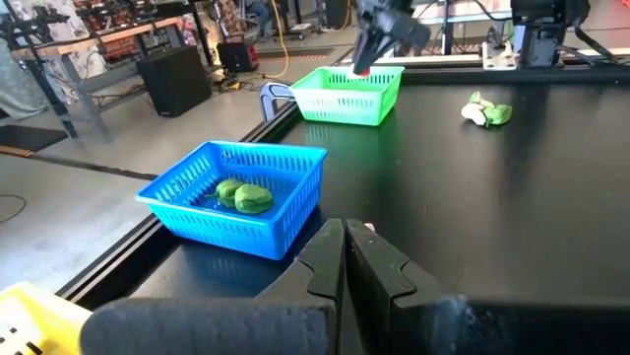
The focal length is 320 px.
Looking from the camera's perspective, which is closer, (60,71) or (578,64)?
(578,64)

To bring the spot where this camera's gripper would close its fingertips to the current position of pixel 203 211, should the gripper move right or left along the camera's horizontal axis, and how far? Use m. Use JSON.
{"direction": "left", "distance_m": 0.102}

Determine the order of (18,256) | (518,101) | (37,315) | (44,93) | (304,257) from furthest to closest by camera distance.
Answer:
(44,93)
(18,256)
(518,101)
(37,315)
(304,257)

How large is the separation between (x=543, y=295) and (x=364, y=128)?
30.5 centimetres

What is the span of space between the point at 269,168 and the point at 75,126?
13.363 feet

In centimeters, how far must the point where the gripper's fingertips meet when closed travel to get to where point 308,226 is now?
19.9

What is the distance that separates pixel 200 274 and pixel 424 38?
33.9 centimetres

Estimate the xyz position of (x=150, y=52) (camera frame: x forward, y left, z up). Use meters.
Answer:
(3.514, 1.854, 1.413)

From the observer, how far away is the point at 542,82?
0.51 meters

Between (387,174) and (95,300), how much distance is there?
0.30 meters

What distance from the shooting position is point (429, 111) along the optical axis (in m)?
0.48

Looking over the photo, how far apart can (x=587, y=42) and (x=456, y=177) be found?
39.2cm

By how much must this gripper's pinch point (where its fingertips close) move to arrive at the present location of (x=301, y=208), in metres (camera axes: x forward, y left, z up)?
(0.178, 0.024, -0.006)

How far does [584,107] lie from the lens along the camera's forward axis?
1.388 feet

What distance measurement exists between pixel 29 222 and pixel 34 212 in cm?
11.8

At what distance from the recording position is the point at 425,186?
33.3 cm

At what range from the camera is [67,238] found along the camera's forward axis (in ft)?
6.01

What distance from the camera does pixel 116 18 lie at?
11.167 ft

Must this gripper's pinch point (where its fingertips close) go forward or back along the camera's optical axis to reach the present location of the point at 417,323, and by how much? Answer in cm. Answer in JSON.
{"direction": "back", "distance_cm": 6.0}

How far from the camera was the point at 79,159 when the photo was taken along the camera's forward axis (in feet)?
9.05

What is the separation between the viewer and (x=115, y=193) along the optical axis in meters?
2.18

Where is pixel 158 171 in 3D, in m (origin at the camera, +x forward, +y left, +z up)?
(2.381, 1.184, 0.068)

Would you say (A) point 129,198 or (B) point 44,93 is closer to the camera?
(A) point 129,198

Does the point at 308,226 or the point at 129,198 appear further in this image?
the point at 129,198

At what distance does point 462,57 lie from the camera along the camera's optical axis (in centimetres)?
64.7

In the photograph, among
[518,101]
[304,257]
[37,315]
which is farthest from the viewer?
[518,101]

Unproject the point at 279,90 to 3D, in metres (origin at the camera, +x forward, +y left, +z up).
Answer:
(0.572, 0.068, 0.161)
